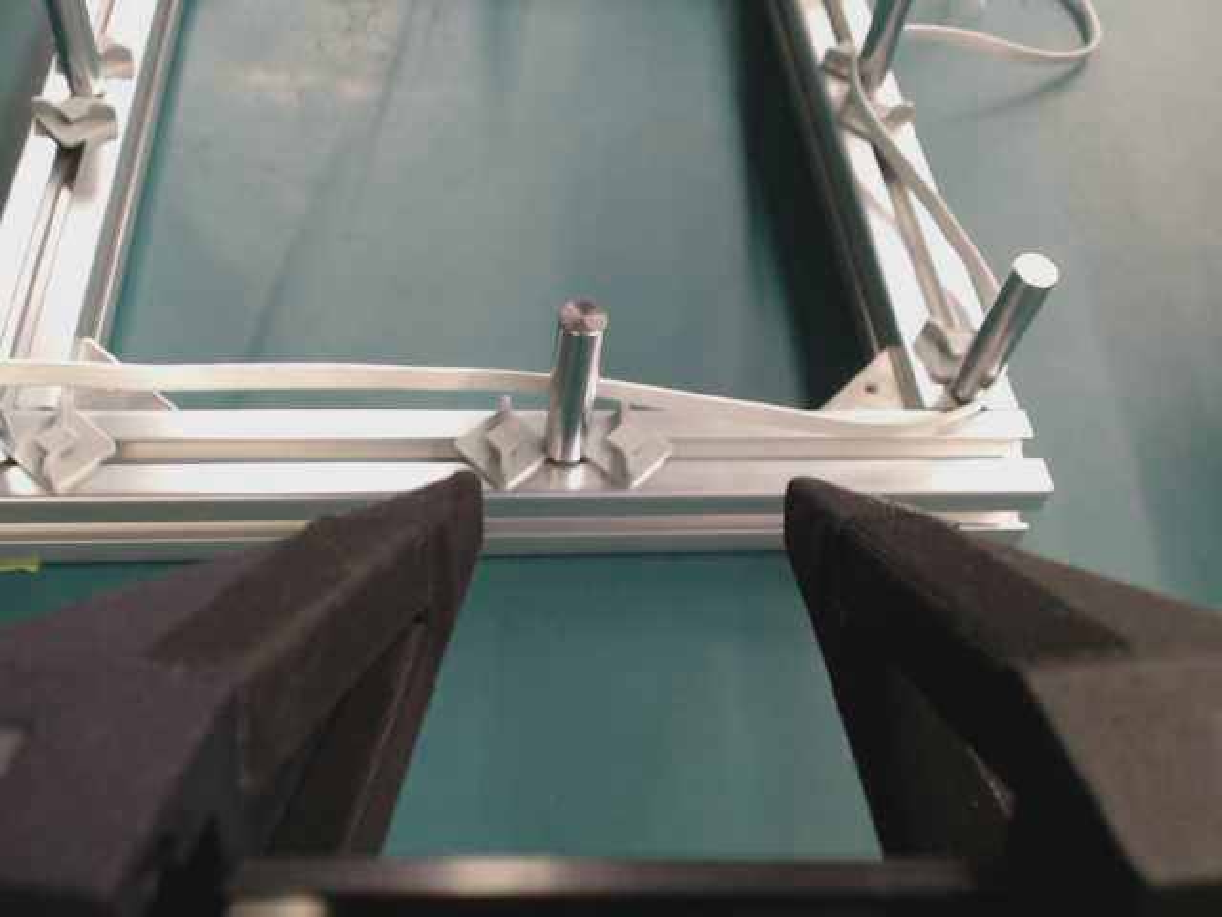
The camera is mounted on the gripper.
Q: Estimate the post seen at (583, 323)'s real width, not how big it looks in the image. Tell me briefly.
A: My estimate is 1.2 centimeters.
